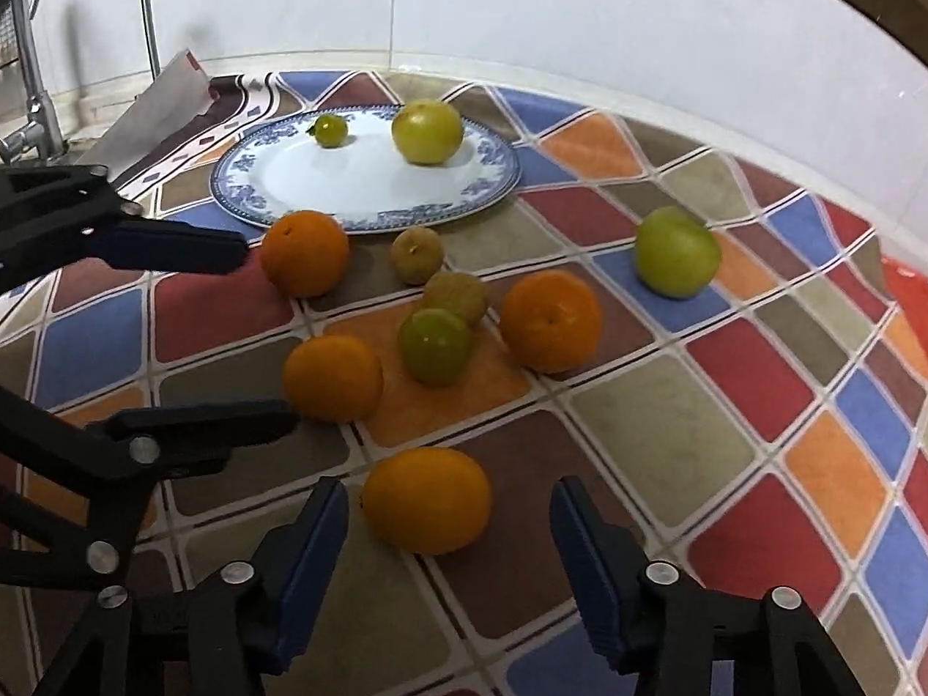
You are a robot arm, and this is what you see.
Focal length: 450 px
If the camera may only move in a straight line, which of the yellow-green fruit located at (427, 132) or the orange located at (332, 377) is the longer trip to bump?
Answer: The yellow-green fruit
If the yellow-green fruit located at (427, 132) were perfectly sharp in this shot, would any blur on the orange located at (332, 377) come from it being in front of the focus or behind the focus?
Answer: In front of the focus
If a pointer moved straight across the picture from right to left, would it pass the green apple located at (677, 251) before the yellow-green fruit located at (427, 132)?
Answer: Yes
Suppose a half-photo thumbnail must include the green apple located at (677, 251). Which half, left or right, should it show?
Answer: Right
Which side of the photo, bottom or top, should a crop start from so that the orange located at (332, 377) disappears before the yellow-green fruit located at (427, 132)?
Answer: Bottom
